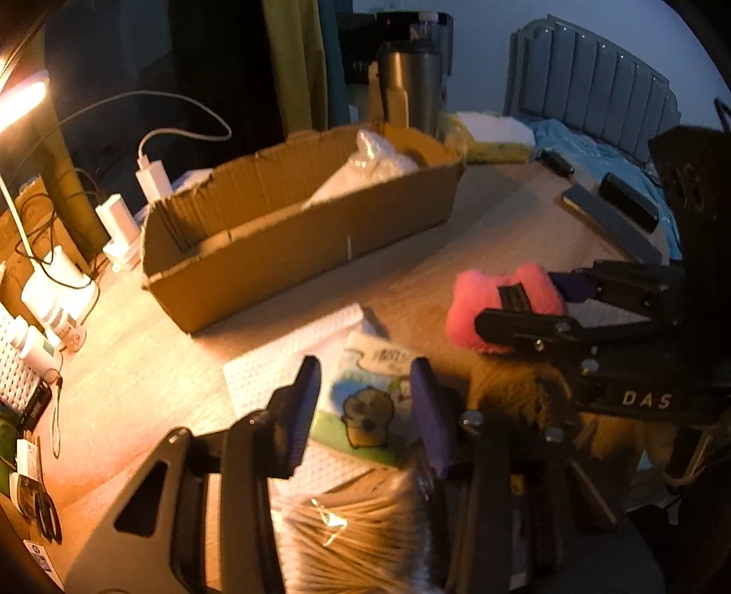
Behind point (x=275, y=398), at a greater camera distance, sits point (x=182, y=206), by 5.1 inches.
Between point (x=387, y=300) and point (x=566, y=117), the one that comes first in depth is point (x=387, y=300).
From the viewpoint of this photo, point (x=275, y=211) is 10.9 inches away.
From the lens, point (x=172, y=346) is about 7.2 inches away.
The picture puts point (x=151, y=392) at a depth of 6.1 inches.
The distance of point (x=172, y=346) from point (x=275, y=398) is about 6.1 inches.
